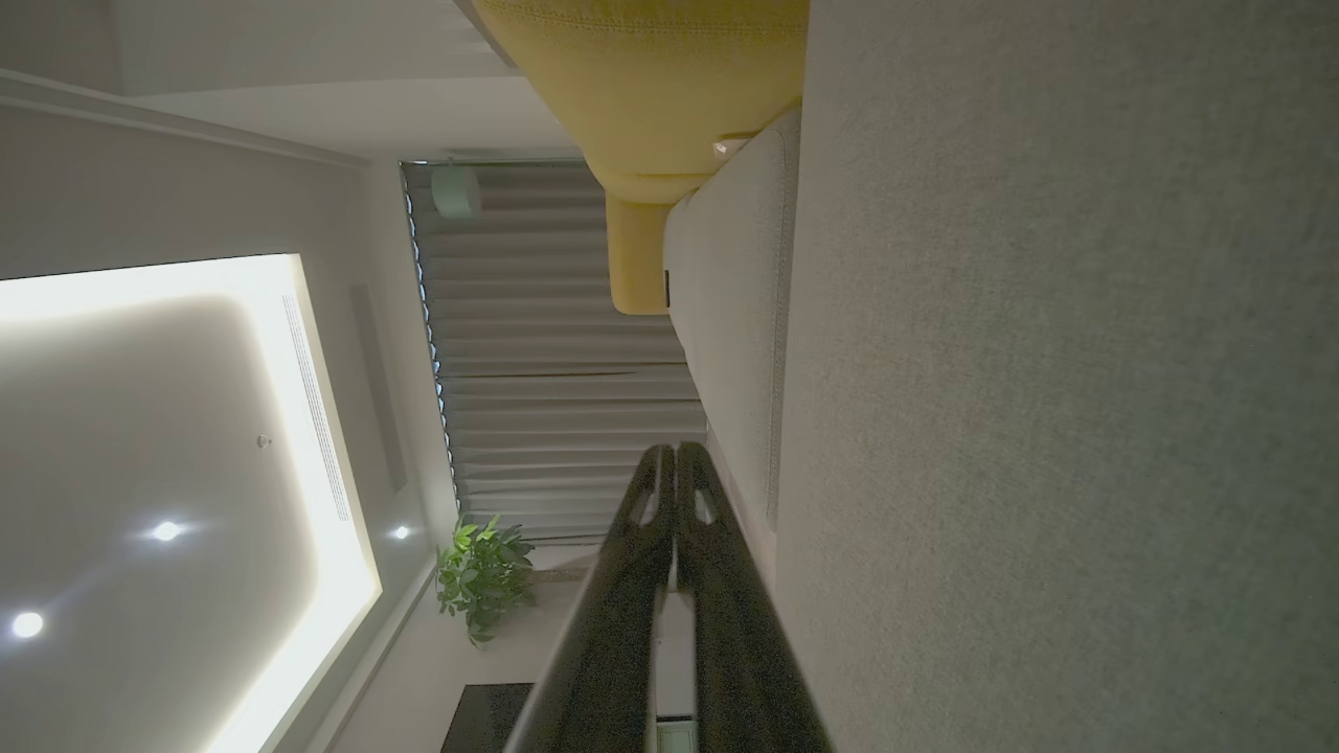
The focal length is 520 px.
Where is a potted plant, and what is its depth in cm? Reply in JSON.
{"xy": [485, 568], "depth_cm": 359.3}
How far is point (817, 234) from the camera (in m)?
0.33
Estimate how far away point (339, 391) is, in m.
3.27
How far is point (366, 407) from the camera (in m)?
3.60
